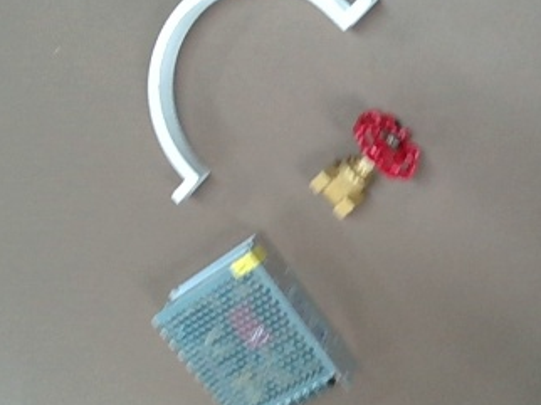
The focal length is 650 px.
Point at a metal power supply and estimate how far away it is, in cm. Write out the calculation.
Position in the image: (251, 355)
Opposite edges: (202, 271), (296, 404)
Apparent size = √((296 - 202)² + (404 - 271)²) = 163 px
True size ≈ 12.4 cm
Depth = focal length · true size / apparent size = 650 · 12.4 / 163 = 49.4 cm
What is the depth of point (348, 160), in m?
0.449
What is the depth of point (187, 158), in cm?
47.3
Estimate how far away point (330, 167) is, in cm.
45.3
